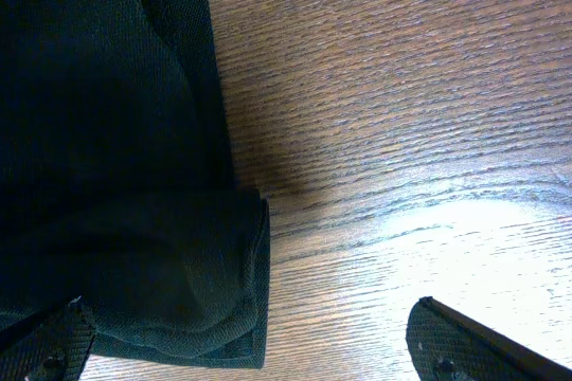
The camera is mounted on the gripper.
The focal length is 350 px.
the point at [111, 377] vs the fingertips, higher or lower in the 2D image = lower
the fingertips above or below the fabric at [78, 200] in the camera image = below
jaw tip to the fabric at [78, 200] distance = 3.2 in
